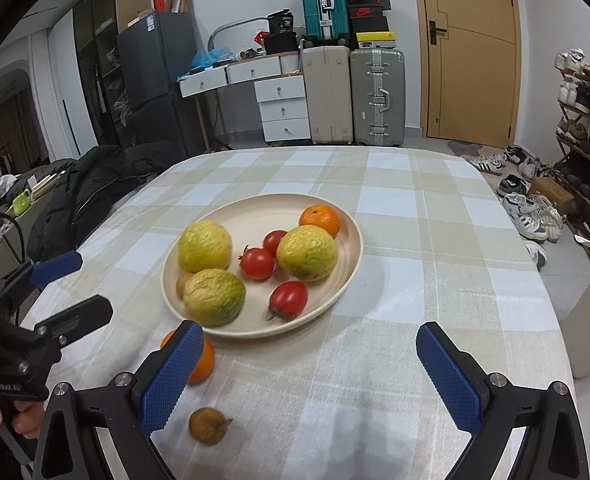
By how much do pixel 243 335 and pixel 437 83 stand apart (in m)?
2.319

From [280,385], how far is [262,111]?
2.016m

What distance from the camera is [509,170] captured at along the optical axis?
1.278 metres

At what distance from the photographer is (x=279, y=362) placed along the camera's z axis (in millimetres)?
172

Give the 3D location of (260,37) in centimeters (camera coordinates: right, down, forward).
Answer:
(-30.0, -161.0, 158.2)

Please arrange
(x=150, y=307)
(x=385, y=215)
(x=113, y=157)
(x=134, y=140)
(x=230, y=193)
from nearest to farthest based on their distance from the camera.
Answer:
(x=150, y=307), (x=385, y=215), (x=230, y=193), (x=113, y=157), (x=134, y=140)

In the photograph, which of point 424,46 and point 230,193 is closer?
point 230,193

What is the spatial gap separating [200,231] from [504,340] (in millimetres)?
279

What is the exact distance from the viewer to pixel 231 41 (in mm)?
1685

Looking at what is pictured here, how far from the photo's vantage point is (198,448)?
12.1 centimetres

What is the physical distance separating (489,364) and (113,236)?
0.515 metres

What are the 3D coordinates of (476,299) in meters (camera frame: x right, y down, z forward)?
(0.159, 0.051, 0.182)

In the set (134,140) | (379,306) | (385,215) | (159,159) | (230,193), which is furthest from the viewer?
(134,140)

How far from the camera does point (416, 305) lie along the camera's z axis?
0.630 ft

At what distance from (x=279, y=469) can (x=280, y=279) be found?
0.159 m

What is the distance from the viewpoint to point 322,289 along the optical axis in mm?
216

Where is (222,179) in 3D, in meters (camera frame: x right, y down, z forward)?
(-0.132, -0.111, 0.453)

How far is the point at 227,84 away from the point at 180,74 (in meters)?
0.462

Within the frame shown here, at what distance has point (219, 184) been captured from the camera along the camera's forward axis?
43.6 cm

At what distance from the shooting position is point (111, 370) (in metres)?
0.169

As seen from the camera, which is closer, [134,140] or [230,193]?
[230,193]

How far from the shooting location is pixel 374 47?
1.435 metres
